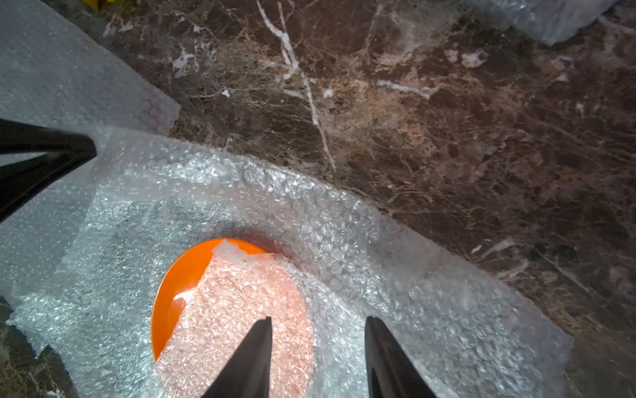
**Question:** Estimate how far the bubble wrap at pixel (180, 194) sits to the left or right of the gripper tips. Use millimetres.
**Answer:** Left: 135 mm

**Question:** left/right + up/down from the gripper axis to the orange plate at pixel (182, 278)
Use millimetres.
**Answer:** Left: 124 mm, down: 62 mm

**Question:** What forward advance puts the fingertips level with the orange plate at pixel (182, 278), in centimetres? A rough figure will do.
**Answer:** Around 9 cm

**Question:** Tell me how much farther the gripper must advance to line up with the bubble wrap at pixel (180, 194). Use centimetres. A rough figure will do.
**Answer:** Around 14 cm

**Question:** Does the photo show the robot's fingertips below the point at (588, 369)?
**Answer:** No

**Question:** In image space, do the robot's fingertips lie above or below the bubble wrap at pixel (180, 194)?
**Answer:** Below

